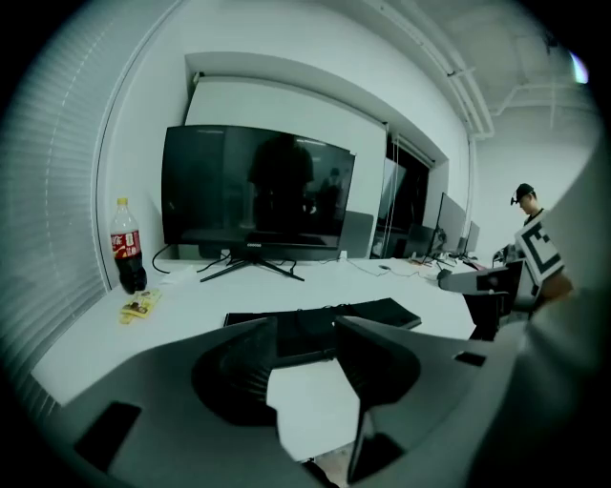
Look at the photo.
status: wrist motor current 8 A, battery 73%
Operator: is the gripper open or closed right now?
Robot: it's open
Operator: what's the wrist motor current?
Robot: 8 A
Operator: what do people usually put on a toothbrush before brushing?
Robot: toothpaste
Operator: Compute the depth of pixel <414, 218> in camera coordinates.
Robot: 139.2 centimetres
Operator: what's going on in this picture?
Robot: a gripper is held over a white office desk with a black monitor, a keyboard, a cola bottle and a yellow packet, while someone in a cap stands off to the right.
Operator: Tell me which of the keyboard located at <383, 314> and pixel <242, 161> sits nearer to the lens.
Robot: the keyboard located at <383, 314>
